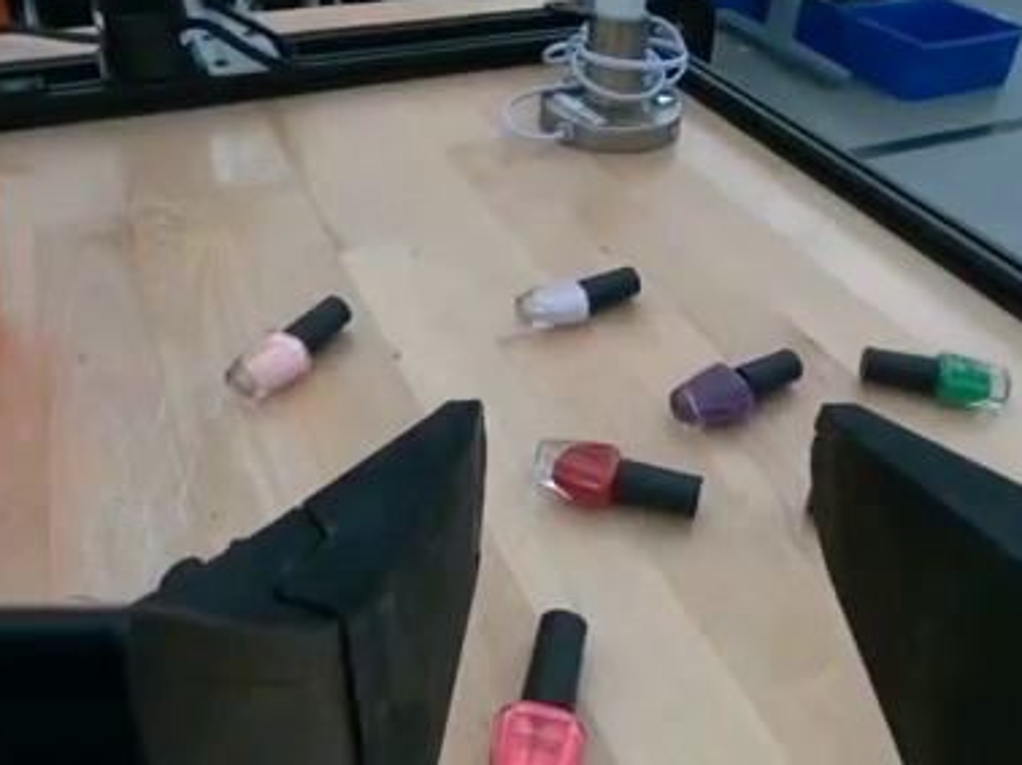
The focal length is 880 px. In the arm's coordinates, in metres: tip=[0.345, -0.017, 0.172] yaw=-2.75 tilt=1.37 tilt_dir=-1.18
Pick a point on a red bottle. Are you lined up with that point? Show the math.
Red bottle: pixel (550, 701)
Going straight down, the gripper lands: below the picture
Gap right in the picture: about -0.011 m
Gap up in the picture: about 0.063 m
Picture right, in the arm's axes = (cos(yaw), sin(yaw)) = (cos(-2.75), sin(-2.75)) = (-0.924, -0.382)
Picture up, in the arm's axes = (-sin(yaw), cos(yaw)) = (0.382, -0.924)
Move = gap right * picture right + gap up * picture up = -0.011 * (-0.924, -0.382) + 0.063 * (0.382, -0.924) = (0.034, -0.054) m
New position = tip + move = (0.345, -0.017) + (0.034, -0.054) = (0.379, -0.071) m
Distance to move = sqrt(0.034^2 + (-0.054)^2) = 0.064 m
Lined up (within 0.02 m)? 0.064 >= 0.02, so no
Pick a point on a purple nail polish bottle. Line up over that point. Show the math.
Purple nail polish bottle: pixel (712, 401)
Going straight down, the gripper lands: below the picture
Gap right in the picture: about 0.054 m
Gap up in the picture: about 0.193 m
Picture right, in the arm's axes = (cos(yaw), sin(yaw)) = (cos(-2.75), sin(-2.75)) = (-0.924, -0.382)
Picture up, in the arm's axes = (-sin(yaw), cos(yaw)) = (0.382, -0.924)
Move = gap right * picture right + gap up * picture up = 0.054 * (-0.924, -0.382) + 0.193 * (0.382, -0.924) = (0.024, -0.199) m
New position = tip + move = (0.345, -0.017) + (0.024, -0.199) = (0.369, -0.216) m
Distance to move = sqrt(0.024^2 + (-0.199)^2) = 0.200 m
Lined up before moving (within 0.02 m)? 0.200 >= 0.02, so no
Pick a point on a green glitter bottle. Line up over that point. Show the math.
Green glitter bottle: pixel (953, 377)
Going straight down, the gripper lands: below the picture
Gap right in the picture: about 0.162 m
Gap up in the picture: about 0.214 m
Picture right, in the arm's axes = (cos(yaw), sin(yaw)) = (cos(-2.75), sin(-2.75)) = (-0.924, -0.382)
Picture up, in the arm's axes = (-sin(yaw), cos(yaw)) = (0.382, -0.924)
Move = gap right * picture right + gap up * picture up = 0.162 * (-0.924, -0.382) + 0.214 * (0.382, -0.924) = (-0.068, -0.260) m
New position = tip + move = (0.345, -0.017) + (-0.068, -0.260) = (0.277, -0.277) m
Distance to move = sqrt((-0.068)^2 + (-0.260)^2) = 0.269 m
Lined up before moving (within 0.02 m)? 0.269 >= 0.02, so no
